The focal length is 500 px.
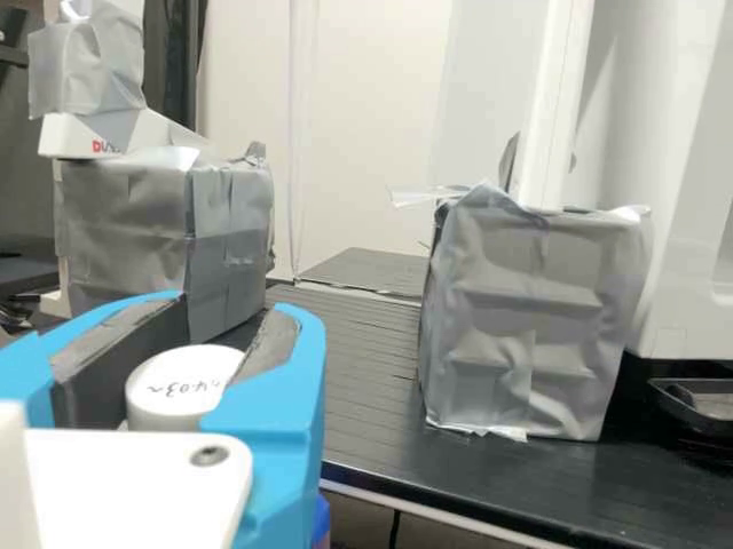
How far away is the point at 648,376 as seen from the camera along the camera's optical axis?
268mm

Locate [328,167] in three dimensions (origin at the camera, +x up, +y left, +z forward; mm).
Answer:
(198, 80, 921)

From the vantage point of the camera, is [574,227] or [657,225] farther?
[657,225]

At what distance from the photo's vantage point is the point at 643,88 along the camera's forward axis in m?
0.269

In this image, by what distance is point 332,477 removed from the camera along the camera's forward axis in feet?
0.721

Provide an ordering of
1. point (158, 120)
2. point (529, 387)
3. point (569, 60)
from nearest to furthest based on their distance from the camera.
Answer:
1. point (569, 60)
2. point (529, 387)
3. point (158, 120)

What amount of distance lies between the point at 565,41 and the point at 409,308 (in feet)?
0.778

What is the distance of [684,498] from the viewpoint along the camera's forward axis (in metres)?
0.219

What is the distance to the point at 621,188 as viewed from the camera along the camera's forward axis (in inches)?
11.09

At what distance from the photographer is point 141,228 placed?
0.959 ft

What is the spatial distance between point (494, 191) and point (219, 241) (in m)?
0.174

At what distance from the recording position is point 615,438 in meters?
0.259

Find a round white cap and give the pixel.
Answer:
[171, 396]

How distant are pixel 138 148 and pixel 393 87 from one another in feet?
2.027

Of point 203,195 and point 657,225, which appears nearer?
point 657,225

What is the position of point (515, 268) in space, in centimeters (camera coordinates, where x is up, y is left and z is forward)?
(0.3, -6.9, 23.9)

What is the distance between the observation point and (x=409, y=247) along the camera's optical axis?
90.6cm

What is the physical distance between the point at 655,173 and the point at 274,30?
0.817m
